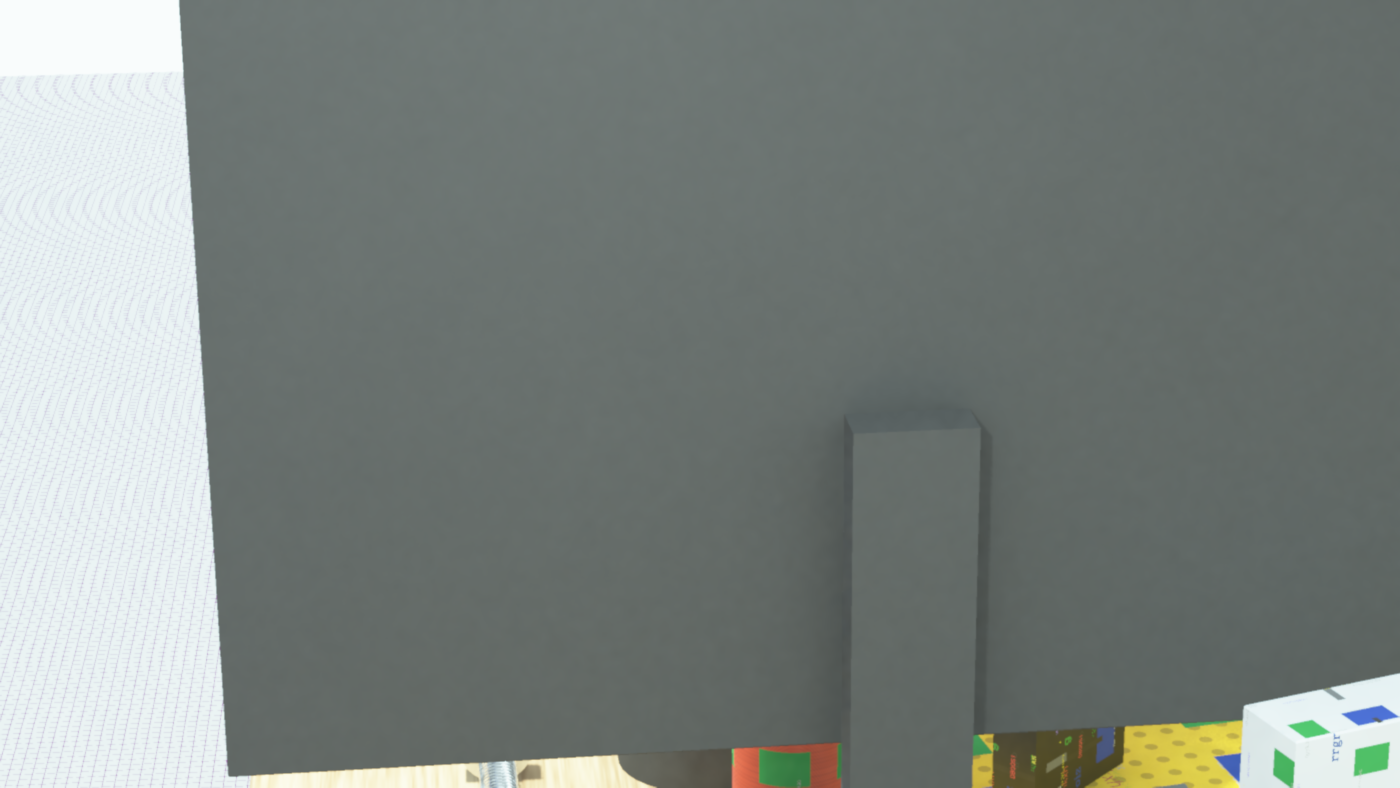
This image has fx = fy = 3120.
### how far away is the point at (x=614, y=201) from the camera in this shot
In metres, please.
1.31 m

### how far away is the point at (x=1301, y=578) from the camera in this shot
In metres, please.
1.40 m

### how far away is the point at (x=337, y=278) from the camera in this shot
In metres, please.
1.31 m

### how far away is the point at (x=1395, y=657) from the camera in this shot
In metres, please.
1.42 m

